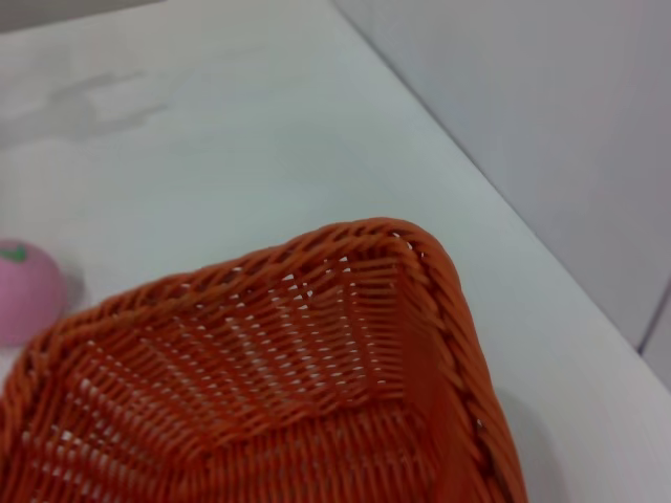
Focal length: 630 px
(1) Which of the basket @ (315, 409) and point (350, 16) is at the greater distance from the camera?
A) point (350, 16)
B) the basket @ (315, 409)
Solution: A
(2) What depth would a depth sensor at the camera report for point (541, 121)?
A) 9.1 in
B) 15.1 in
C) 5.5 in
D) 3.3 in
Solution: B
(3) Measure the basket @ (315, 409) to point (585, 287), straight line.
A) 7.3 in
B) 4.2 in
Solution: A
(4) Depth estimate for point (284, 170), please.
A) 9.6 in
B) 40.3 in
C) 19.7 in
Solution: C
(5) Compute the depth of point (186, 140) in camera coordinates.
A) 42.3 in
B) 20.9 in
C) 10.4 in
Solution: B
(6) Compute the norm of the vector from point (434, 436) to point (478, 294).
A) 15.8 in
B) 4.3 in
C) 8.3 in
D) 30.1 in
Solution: B
